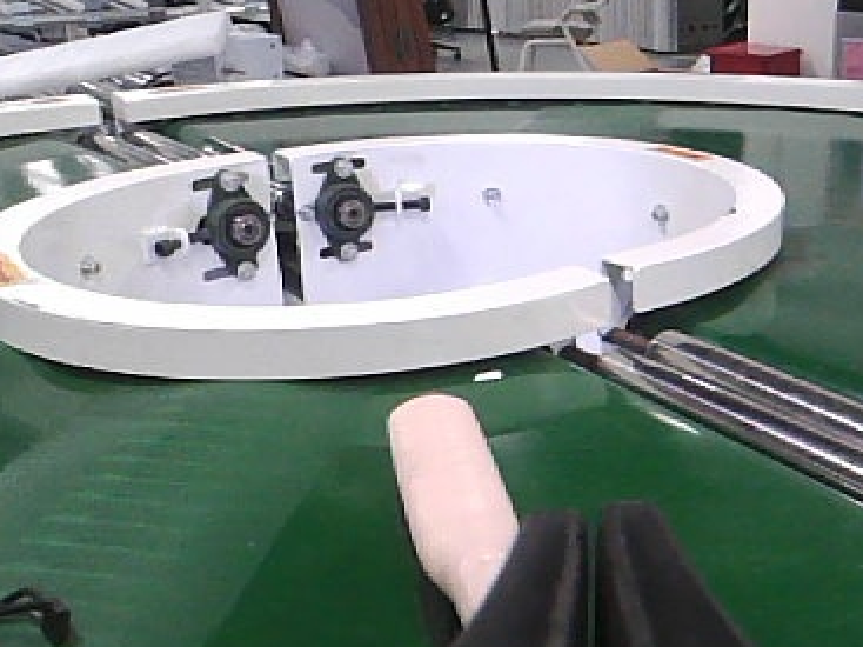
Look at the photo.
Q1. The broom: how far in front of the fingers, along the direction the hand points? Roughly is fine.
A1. approximately 12 in

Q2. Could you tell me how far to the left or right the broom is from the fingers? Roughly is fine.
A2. left: 2 in

